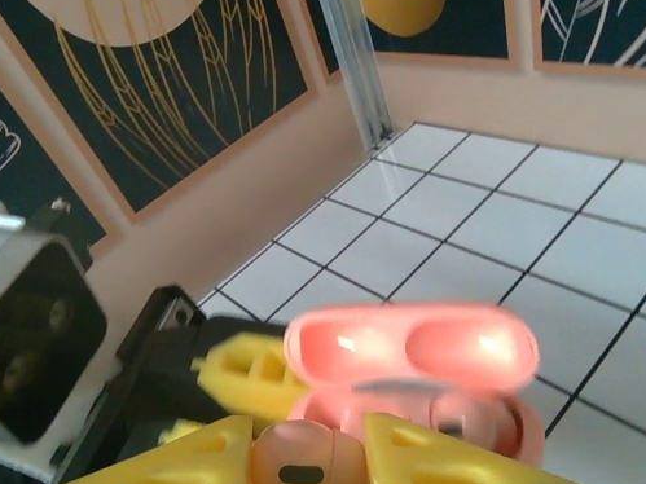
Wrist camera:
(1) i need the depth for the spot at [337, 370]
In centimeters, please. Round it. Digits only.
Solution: 13
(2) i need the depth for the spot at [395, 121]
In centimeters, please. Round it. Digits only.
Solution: 84
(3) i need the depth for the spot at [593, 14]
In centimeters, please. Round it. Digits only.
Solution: 52
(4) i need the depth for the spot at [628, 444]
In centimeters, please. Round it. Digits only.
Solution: 37
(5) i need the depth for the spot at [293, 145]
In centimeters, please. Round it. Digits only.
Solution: 77
